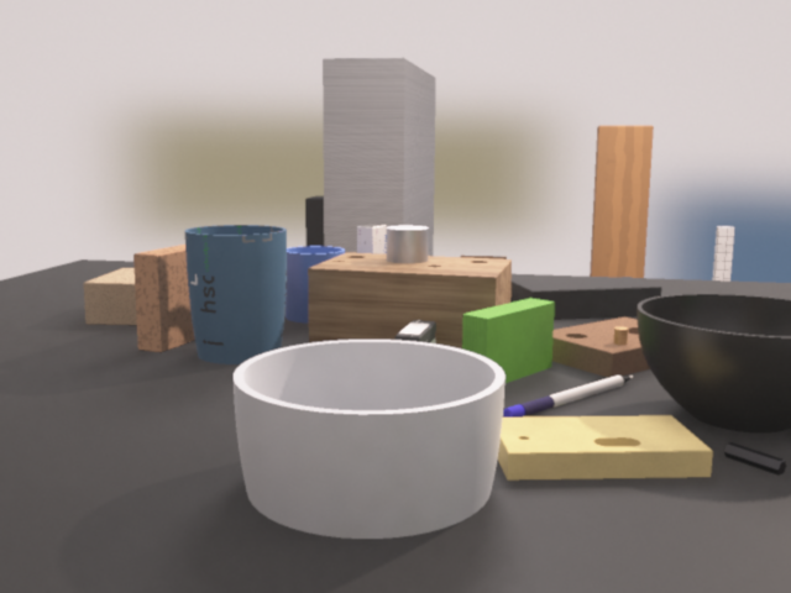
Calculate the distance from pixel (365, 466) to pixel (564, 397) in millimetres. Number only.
225

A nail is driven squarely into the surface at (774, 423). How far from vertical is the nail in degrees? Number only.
43

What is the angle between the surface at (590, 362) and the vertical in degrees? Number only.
0

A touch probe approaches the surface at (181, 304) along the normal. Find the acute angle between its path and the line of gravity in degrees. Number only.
90

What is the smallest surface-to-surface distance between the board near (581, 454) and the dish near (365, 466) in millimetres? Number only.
7

